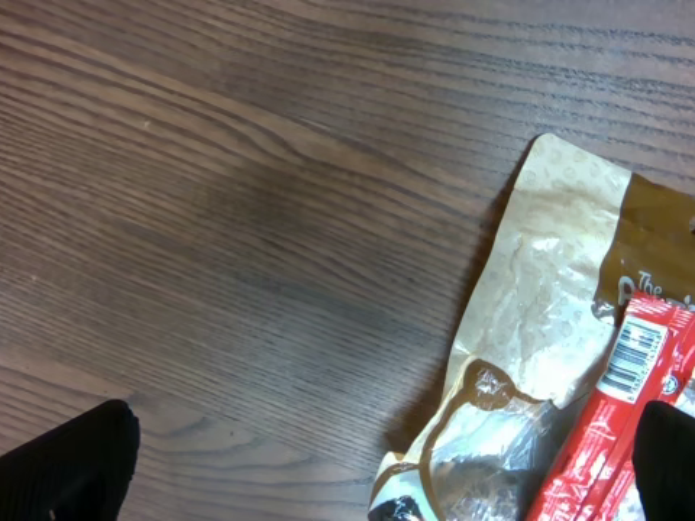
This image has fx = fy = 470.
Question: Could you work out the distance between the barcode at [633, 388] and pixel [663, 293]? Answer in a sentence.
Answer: Measured point to point, the barcode at [633, 388] and pixel [663, 293] are 1.7 inches apart.

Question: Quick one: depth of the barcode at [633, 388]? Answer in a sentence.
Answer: The camera's distance to the barcode at [633, 388] comes out to 6.8 inches.

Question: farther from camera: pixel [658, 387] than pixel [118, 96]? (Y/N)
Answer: N

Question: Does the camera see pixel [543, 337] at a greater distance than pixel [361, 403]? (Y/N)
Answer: N

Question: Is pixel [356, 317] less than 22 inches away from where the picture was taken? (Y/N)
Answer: Y

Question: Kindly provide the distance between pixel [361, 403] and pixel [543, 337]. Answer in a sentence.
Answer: The real-world distance between pixel [361, 403] and pixel [543, 337] is approximately 3.8 inches.

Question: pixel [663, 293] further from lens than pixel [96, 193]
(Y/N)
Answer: N

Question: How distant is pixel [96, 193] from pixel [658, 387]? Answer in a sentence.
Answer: The direct distance between pixel [658, 387] and pixel [96, 193] works out to 10.1 inches.

